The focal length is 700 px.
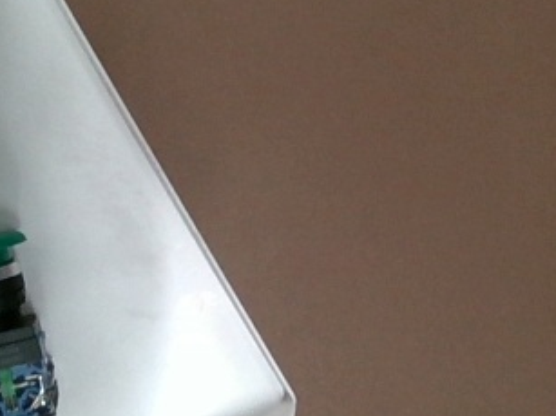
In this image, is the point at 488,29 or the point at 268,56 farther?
the point at 488,29

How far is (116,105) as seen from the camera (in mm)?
317

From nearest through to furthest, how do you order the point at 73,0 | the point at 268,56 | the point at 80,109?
1. the point at 80,109
2. the point at 73,0
3. the point at 268,56

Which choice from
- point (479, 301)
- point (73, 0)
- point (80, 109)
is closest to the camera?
point (80, 109)

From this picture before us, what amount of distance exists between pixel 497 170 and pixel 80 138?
0.269 m

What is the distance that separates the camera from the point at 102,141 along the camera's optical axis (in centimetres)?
31.6

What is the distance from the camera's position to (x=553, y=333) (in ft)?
1.524

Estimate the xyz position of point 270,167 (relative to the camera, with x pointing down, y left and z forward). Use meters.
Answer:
(-0.024, 0.005, 0.416)

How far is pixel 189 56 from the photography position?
1.324ft

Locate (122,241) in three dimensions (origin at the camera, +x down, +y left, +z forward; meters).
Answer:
(0.015, 0.072, 0.318)

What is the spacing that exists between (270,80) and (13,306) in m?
0.207

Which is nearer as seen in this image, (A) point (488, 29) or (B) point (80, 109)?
(B) point (80, 109)

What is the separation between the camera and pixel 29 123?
30.8 cm

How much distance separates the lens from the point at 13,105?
0.306 metres

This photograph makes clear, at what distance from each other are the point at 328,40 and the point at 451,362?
0.213m

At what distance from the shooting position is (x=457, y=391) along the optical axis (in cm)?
44.6

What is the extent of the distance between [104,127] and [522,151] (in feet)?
0.907

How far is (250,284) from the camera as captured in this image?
412mm

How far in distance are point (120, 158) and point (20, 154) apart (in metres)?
0.044

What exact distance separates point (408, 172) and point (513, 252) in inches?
3.44

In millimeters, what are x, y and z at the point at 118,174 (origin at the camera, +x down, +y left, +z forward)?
(-15, 73, 318)

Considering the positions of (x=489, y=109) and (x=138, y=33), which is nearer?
(x=138, y=33)

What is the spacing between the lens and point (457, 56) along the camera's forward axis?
17.66 inches
